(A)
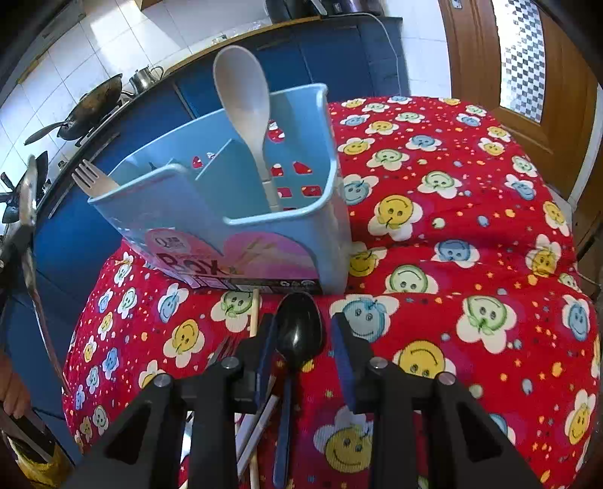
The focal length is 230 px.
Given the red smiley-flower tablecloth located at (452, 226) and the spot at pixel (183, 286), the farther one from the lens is the spot at pixel (183, 286).
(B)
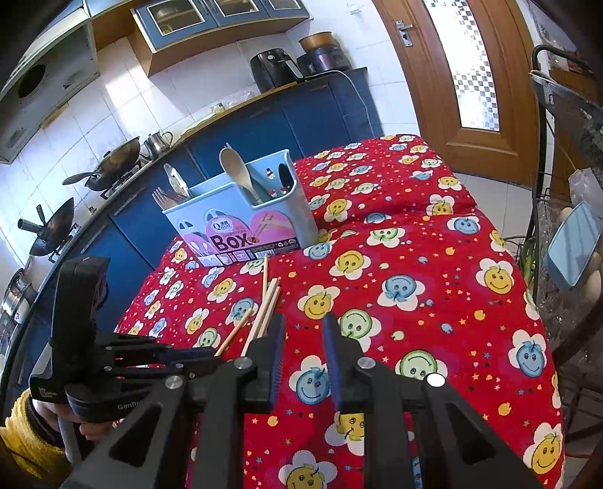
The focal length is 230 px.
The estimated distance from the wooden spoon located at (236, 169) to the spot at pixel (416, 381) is 0.28 meters.
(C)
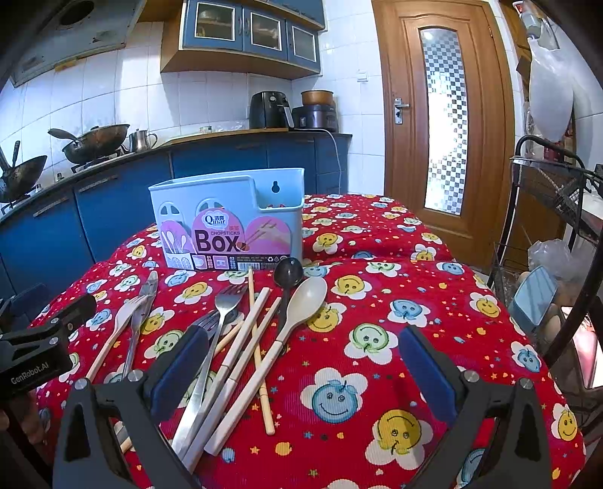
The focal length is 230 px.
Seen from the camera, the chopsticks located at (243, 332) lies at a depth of 0.16 meters.
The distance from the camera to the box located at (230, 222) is 0.24 meters.
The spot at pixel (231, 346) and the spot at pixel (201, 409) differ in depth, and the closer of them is the spot at pixel (201, 409).
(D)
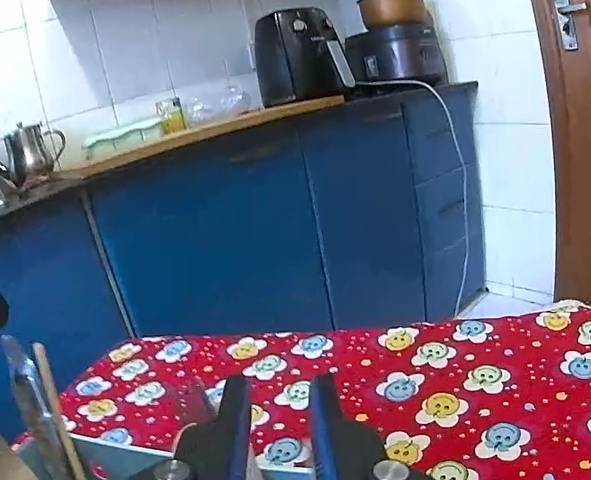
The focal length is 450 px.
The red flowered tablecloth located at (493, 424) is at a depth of 0.28 meters.
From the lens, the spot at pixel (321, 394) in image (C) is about 0.12 meters away.
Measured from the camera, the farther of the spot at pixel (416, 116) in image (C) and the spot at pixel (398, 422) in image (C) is the spot at pixel (416, 116) in image (C).
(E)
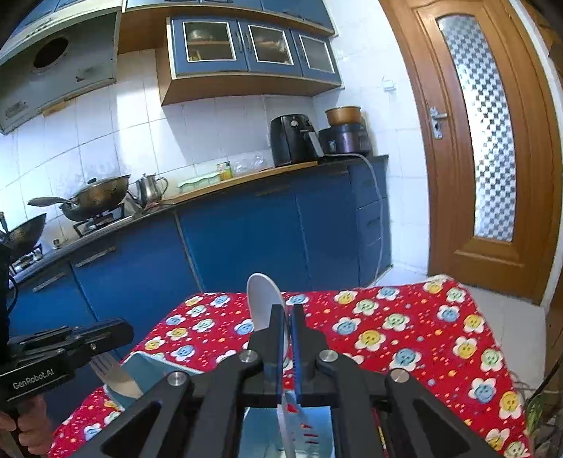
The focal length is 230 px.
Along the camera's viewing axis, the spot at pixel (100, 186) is 0.62 meters out.
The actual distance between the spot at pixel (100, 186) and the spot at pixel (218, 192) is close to 0.44 meters.
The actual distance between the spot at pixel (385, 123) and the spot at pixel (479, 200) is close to 0.72 meters.
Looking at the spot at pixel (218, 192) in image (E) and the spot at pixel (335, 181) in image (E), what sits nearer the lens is the spot at pixel (218, 192) in image (E).
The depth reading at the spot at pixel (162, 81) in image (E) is 0.87 meters.
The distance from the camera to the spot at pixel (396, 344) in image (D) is 0.41 meters.
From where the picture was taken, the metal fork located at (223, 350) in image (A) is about 0.14 meters away.
